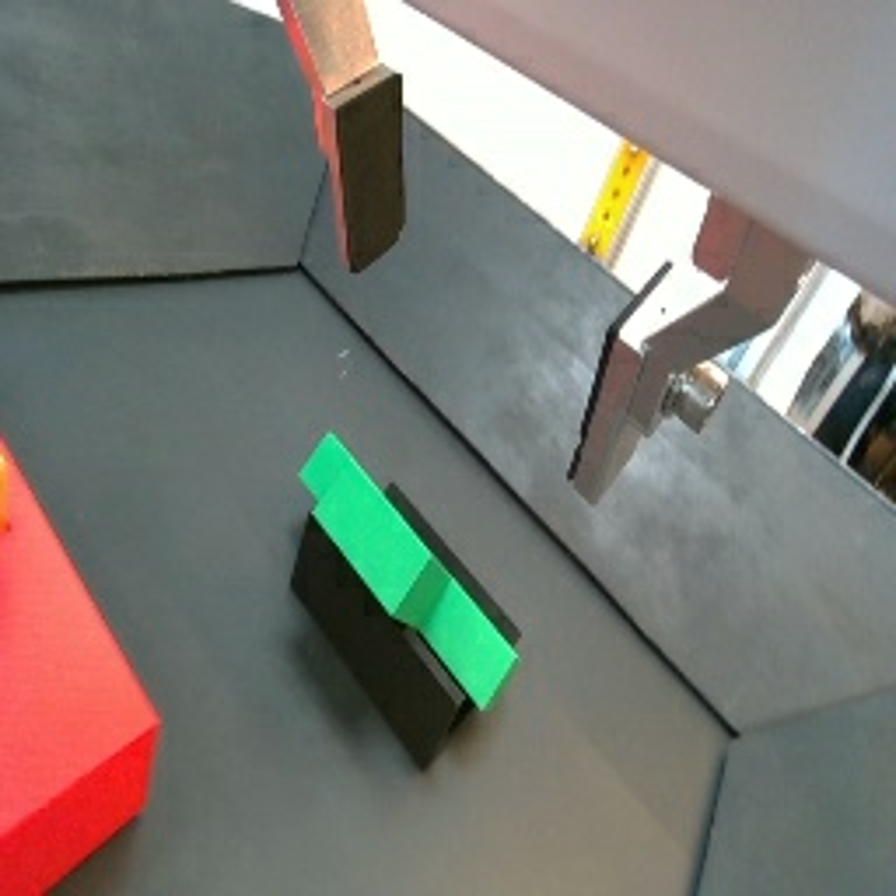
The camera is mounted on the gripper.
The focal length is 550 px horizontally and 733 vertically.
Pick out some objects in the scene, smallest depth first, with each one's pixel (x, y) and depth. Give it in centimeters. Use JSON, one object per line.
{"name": "red box", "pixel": [78, 733], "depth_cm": 19.5}
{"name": "green and black block", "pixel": [414, 628], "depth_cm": 31.3}

